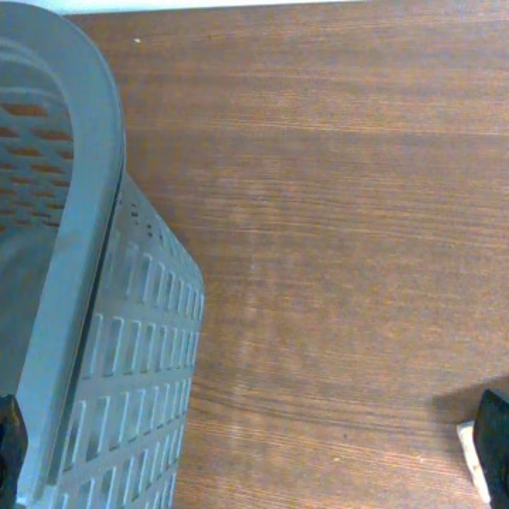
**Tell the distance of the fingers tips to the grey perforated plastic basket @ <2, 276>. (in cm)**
43.5 centimeters

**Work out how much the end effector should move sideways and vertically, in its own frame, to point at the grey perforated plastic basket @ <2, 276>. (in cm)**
left by 24.9 centimeters; down by 14.5 centimeters

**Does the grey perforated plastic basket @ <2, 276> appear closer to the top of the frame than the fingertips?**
yes

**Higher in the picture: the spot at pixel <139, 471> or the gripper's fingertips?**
the gripper's fingertips

